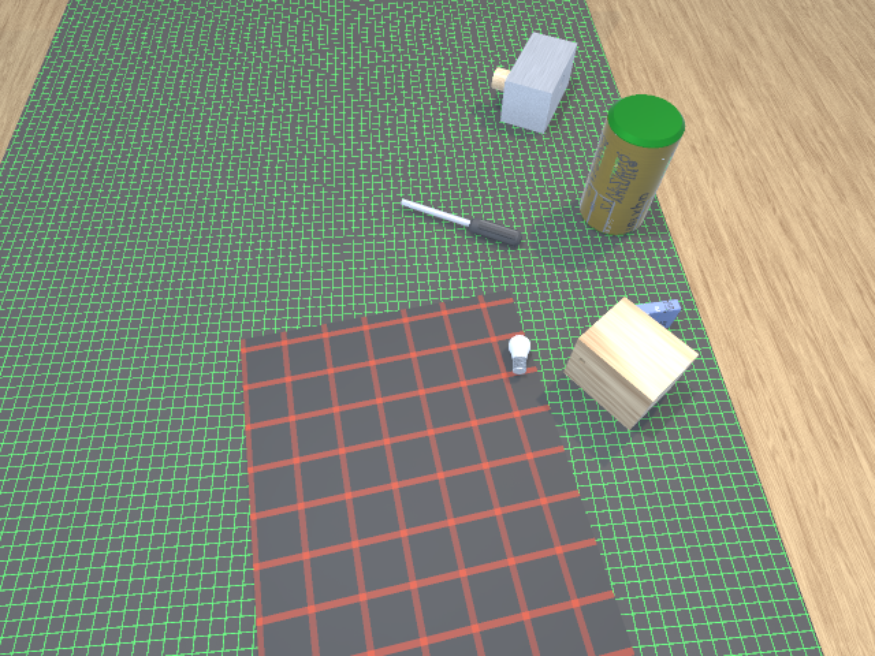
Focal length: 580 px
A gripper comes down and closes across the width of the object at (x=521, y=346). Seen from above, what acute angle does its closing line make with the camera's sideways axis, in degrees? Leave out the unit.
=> 4
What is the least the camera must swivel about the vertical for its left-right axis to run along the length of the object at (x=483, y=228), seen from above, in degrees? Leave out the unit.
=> 23
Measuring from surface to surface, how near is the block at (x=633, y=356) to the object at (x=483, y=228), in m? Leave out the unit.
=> 0.12
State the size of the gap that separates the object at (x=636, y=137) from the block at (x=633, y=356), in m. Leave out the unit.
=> 0.11
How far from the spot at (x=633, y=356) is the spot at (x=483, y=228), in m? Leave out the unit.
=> 0.20
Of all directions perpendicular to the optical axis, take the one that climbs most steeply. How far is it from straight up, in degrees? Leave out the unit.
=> 60
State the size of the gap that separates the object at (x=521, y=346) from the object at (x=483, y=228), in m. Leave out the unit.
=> 0.11
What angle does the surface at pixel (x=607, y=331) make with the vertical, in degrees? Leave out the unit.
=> 90
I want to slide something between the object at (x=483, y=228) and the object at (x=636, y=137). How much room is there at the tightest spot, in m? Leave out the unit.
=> 0.07
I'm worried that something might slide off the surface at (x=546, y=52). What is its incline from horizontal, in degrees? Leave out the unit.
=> 0
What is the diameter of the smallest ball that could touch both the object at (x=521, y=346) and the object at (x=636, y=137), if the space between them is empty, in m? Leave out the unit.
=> 0.15
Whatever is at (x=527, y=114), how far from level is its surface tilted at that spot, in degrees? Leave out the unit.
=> 90
